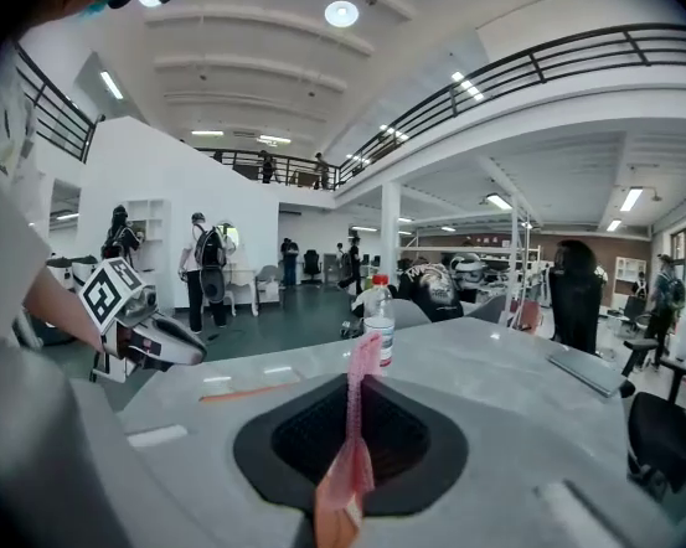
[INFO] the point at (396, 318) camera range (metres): 0.8
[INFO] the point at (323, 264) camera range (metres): 5.3
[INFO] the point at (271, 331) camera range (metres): 2.3
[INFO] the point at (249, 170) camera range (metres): 4.1
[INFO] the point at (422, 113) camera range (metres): 2.3
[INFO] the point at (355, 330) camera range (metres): 2.2
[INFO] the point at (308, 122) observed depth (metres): 4.4
